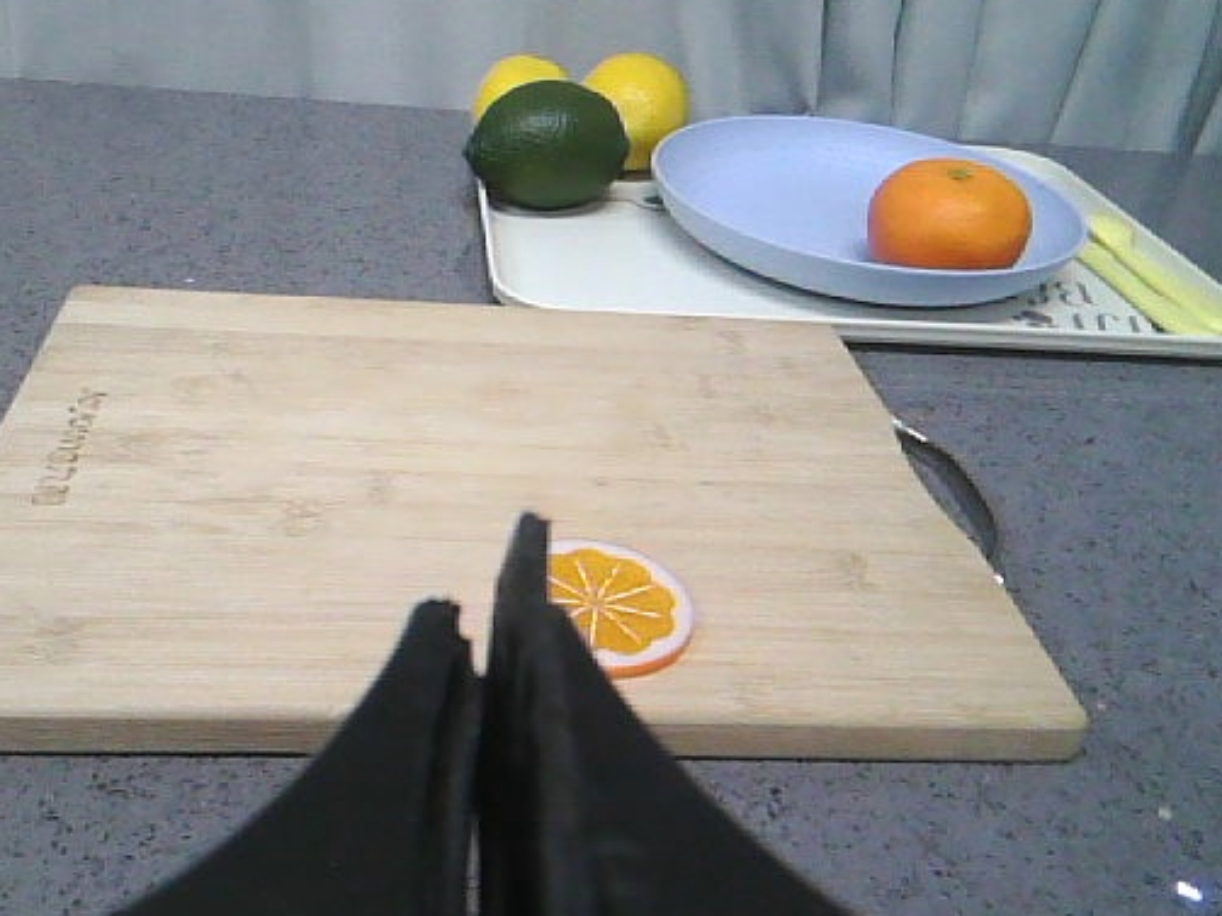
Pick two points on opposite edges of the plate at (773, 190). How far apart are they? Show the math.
Actual size ≈ 21.6 cm
Opposite edges: (653, 169), (1074, 254)
Size in pixels = √((1074 - 653)² + (254 - 169)²) = 429 px
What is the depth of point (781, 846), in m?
0.308
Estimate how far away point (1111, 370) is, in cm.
55.4
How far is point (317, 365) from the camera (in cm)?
46.2
